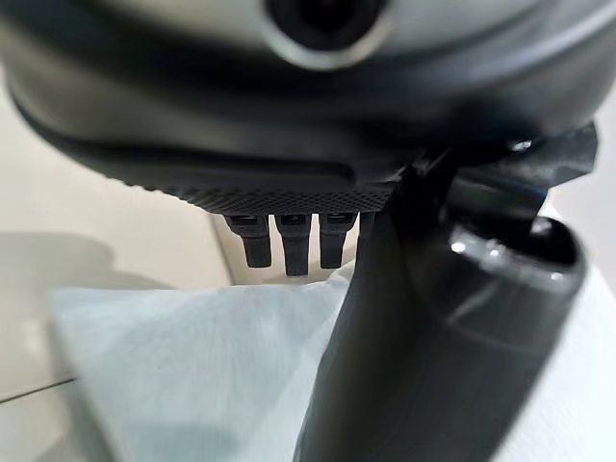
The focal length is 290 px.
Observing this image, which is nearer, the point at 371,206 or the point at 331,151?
the point at 331,151

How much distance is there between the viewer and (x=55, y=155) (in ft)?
0.701

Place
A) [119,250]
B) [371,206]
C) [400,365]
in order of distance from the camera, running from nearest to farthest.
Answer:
[400,365] < [371,206] < [119,250]

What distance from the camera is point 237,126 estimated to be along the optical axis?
0.055 meters

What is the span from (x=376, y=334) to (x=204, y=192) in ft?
0.186

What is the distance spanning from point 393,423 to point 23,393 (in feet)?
0.685

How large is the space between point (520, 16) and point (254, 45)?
37 millimetres

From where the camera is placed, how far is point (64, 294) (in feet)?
0.625

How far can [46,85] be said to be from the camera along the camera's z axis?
0.158 feet

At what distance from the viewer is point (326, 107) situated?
51 mm

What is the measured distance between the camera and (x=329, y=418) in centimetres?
8.3

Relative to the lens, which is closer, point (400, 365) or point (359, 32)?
point (359, 32)

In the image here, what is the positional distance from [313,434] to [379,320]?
0.055 m

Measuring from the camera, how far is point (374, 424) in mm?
72

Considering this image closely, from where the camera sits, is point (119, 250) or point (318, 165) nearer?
point (318, 165)

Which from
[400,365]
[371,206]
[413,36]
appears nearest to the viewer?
[413,36]

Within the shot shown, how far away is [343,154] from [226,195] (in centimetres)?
3.9

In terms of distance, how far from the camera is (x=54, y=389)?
0.171 meters

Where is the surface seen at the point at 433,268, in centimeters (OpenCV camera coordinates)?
(2.1, 0.5, 5.5)

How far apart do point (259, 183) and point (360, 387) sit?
5.6 centimetres

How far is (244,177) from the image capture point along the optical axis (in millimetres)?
71

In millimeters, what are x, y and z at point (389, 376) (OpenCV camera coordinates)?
(15, 30, 65)

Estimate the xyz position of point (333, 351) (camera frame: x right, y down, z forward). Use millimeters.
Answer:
(3, 31, 83)
